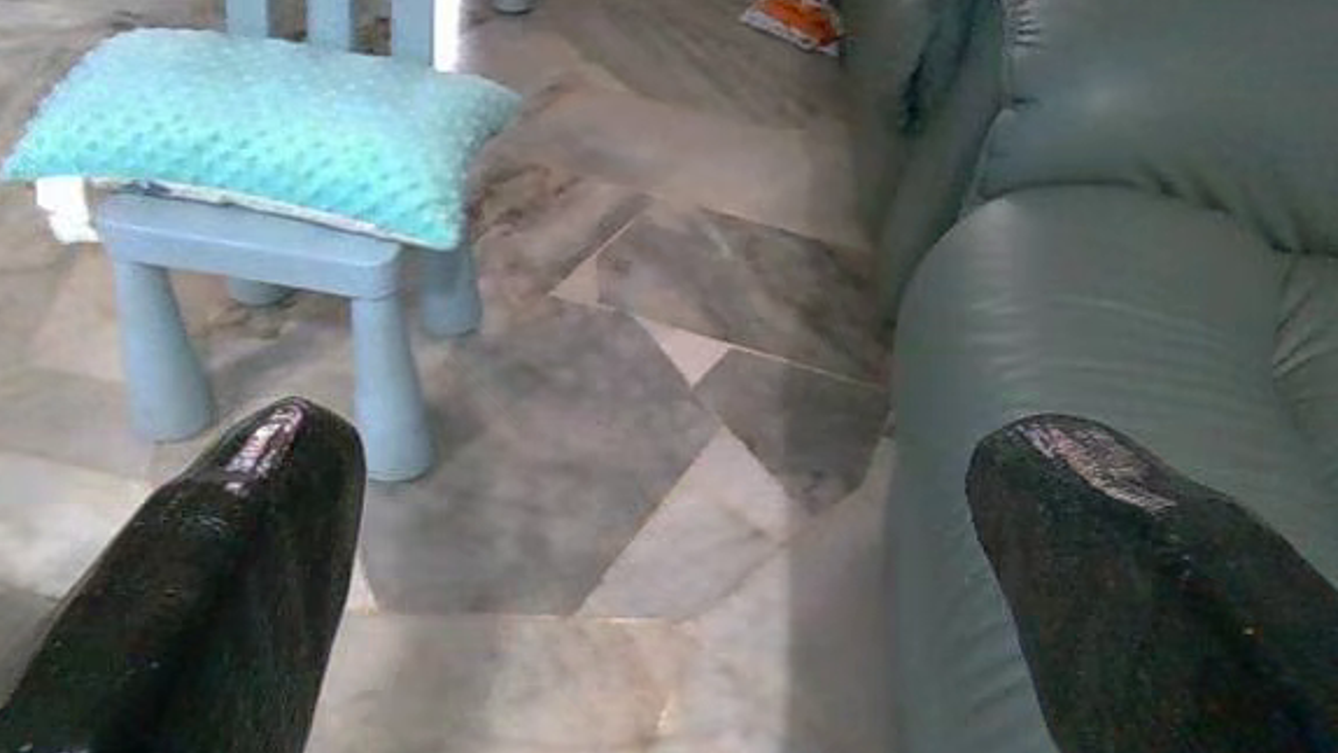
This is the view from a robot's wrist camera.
Compute the real length of the mint cushion at (329, 136). -> I'd guess 0.389m.
From this vantage point, how far off is the mint cushion at (329, 136)? -> Its depth is about 0.812m.
